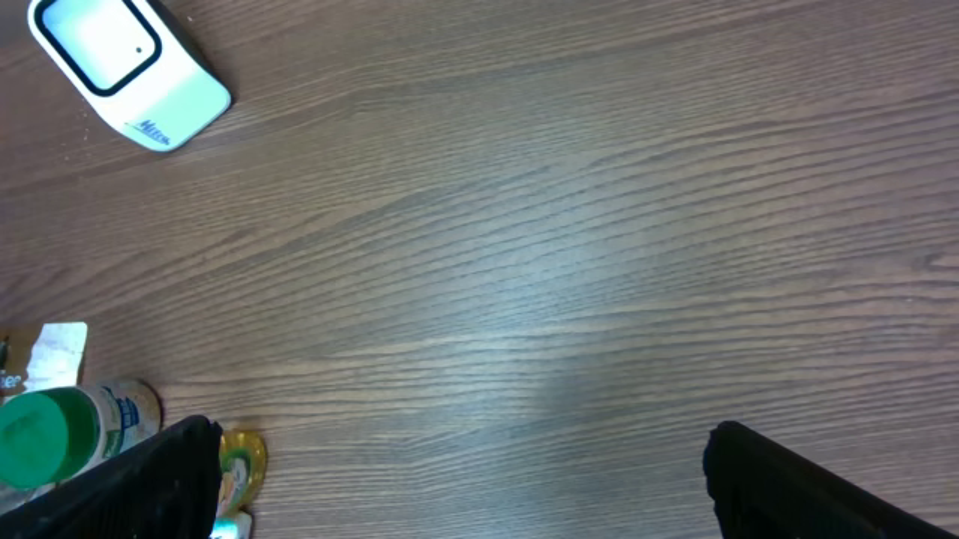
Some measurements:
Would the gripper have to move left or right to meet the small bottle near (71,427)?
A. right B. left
B
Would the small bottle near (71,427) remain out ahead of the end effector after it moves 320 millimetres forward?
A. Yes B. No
B
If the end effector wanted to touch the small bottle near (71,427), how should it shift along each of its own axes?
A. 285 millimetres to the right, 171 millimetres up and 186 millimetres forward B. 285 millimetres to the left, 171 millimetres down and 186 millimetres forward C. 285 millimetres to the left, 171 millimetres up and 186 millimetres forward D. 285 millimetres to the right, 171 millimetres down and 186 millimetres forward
B
